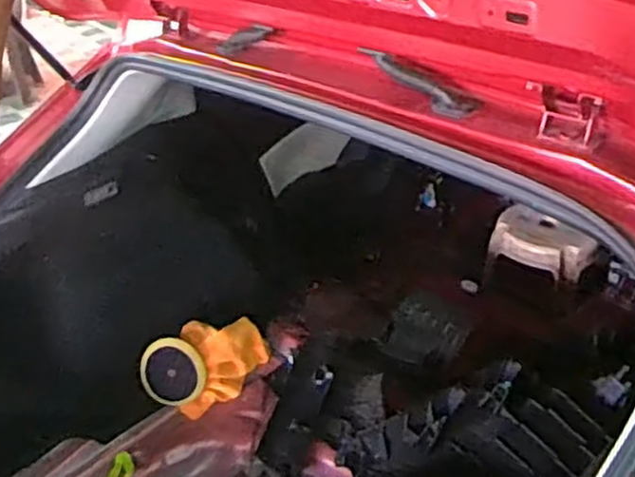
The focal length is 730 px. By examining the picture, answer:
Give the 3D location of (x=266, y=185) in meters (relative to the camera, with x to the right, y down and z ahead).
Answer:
(-0.141, -0.144, 1.999)

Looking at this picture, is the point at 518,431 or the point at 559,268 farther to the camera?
the point at 559,268

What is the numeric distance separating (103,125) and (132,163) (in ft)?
0.357

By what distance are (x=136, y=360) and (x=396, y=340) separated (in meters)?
0.717

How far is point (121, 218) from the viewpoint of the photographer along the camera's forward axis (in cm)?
149.0

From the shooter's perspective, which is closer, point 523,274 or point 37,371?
point 37,371

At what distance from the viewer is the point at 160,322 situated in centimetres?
165.9

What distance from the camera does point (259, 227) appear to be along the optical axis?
6.545ft

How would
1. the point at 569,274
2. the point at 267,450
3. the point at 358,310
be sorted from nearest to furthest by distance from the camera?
the point at 267,450 → the point at 358,310 → the point at 569,274

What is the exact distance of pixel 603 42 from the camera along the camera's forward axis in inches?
24.15

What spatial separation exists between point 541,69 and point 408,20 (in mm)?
154

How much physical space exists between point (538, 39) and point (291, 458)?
3.557 feet

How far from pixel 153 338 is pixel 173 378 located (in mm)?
102

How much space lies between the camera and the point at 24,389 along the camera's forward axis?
1.498 metres

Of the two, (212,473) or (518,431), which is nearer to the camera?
(518,431)

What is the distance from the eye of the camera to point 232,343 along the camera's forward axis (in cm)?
166.2

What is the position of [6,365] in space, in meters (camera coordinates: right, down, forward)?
(-0.632, 0.258, 1.457)

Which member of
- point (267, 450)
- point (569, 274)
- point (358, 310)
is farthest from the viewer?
point (569, 274)

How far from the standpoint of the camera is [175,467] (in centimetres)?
157.9

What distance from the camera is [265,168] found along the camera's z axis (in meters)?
1.983

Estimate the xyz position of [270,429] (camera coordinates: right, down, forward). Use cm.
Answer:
(-10.2, 40.9, 157.1)

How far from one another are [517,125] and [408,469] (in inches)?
31.74

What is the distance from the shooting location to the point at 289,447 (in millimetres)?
1528
